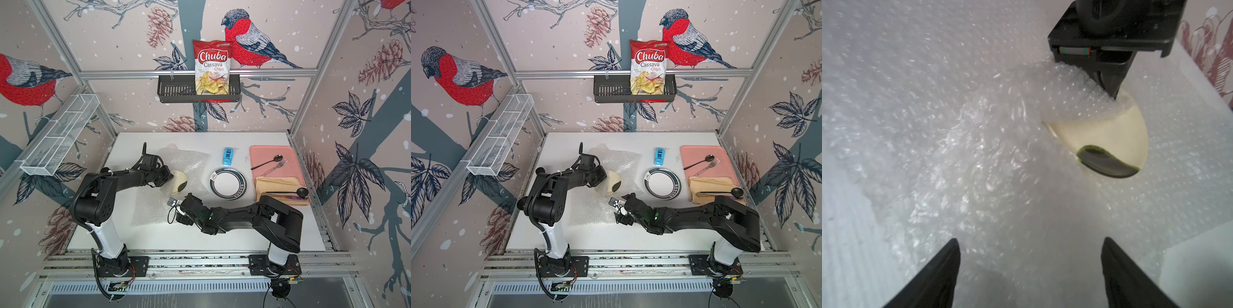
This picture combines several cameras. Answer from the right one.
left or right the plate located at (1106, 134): right
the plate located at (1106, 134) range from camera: 8.4 inches
